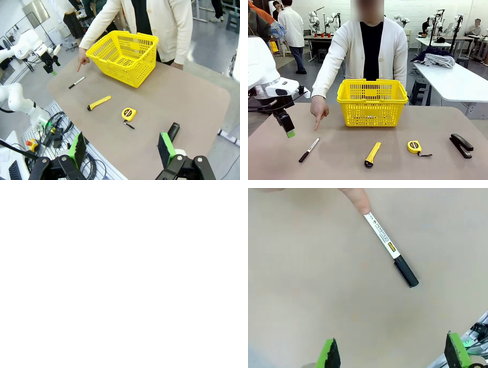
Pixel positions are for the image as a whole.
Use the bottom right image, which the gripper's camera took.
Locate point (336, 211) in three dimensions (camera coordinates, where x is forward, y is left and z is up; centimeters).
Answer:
(26.8, 4.6, 9.5)

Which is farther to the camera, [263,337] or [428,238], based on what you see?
[263,337]

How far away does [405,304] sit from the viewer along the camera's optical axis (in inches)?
11.62

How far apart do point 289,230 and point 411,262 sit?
0.631 ft

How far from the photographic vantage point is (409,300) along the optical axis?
0.293 meters

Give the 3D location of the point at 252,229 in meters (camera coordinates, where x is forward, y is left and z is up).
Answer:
(0.283, 0.196, 0.081)

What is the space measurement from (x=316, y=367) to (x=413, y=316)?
0.213 meters

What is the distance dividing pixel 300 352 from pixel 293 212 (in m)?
0.246

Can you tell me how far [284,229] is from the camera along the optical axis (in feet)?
0.917

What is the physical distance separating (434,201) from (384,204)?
0.072 meters

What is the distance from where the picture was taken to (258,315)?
323mm

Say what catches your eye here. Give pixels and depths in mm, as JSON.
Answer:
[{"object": "marker", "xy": [390, 250], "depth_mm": 272}]

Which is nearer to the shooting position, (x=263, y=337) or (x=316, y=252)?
(x=316, y=252)

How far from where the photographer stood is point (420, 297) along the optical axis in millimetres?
290

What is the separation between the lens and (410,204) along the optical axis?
25.8 cm

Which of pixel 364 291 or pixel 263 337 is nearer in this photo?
pixel 364 291

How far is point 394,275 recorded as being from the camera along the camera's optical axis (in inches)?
11.21

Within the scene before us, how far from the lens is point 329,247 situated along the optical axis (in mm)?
282
